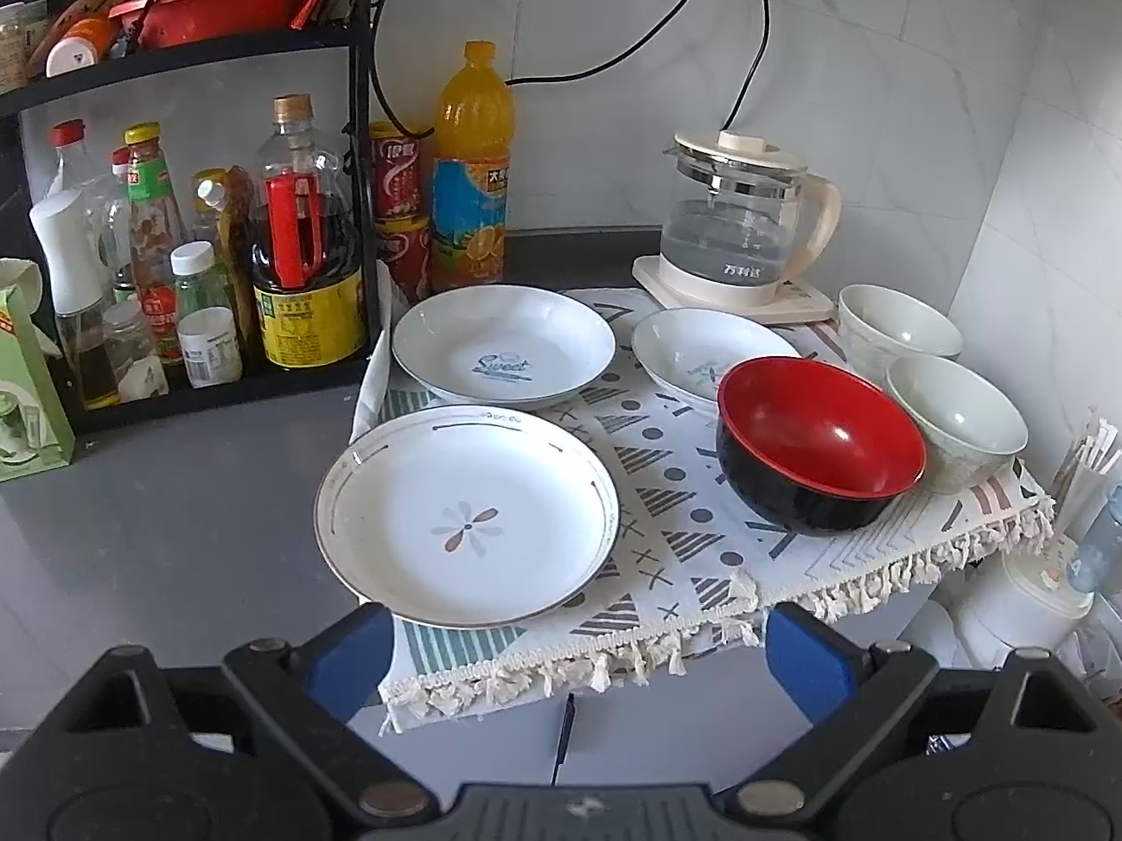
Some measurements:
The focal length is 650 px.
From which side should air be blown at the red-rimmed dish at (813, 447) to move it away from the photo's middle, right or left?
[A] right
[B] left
B
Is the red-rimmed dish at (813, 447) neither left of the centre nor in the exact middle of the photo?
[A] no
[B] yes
B
